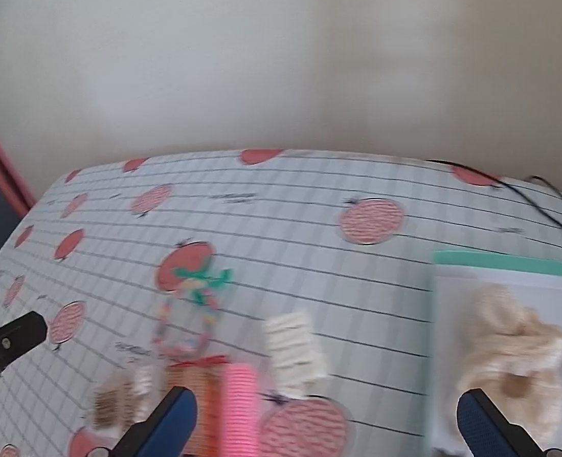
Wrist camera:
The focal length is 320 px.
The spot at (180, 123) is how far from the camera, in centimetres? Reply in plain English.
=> The spot at (180, 123) appears at a camera distance of 57.6 cm.
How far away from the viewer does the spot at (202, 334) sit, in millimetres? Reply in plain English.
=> The range from the camera to the spot at (202, 334) is 250 mm.
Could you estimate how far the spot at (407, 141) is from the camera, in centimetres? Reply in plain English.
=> The range from the camera to the spot at (407, 141) is 42.5 cm.
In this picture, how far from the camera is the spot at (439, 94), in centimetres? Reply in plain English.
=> From where the picture was taken, the spot at (439, 94) is about 35.6 cm away.
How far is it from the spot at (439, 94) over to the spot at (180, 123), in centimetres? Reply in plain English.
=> In the real scene, the spot at (439, 94) and the spot at (180, 123) are separated by 45.4 cm, point to point.
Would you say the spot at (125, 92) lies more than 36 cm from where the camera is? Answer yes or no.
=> yes
